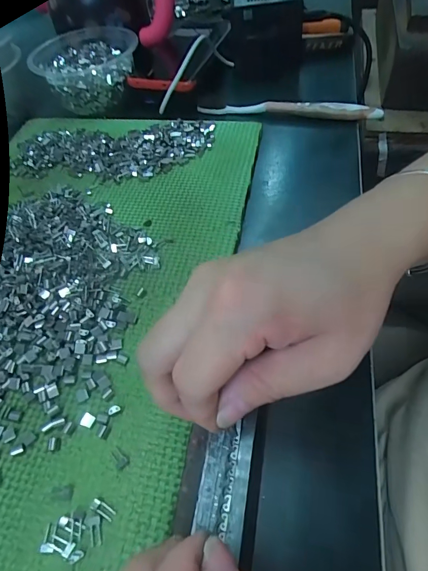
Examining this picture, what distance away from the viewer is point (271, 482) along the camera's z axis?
0.611ft

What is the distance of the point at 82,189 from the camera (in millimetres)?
329

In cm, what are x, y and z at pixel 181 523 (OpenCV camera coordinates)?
(-1.5, 11.1, 17.4)

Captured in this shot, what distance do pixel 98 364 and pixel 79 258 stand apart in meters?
0.087

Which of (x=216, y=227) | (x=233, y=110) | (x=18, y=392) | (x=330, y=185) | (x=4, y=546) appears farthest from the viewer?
(x=233, y=110)

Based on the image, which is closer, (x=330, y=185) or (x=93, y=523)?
(x=93, y=523)

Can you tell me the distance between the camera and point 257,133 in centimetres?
35.8

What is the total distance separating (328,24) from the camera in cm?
42.5

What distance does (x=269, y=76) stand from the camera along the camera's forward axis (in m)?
0.450

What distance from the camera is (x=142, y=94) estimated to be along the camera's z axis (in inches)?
16.22

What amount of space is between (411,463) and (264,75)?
43.0cm

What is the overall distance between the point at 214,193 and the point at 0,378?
0.667ft

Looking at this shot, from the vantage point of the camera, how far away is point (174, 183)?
32.4cm

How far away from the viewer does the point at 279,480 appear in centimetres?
18.7

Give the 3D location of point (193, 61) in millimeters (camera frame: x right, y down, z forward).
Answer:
(-22, -243, 403)

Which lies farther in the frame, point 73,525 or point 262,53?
point 262,53

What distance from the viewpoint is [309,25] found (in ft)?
1.387

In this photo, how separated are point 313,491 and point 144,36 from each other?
499mm

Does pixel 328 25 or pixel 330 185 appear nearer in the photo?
pixel 330 185

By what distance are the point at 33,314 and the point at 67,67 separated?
0.980ft

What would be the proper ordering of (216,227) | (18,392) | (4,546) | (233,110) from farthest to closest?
(233,110), (216,227), (18,392), (4,546)

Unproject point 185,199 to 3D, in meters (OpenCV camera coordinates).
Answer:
(-0.024, -0.071, 0.309)

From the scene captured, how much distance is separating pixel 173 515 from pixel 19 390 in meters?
0.115
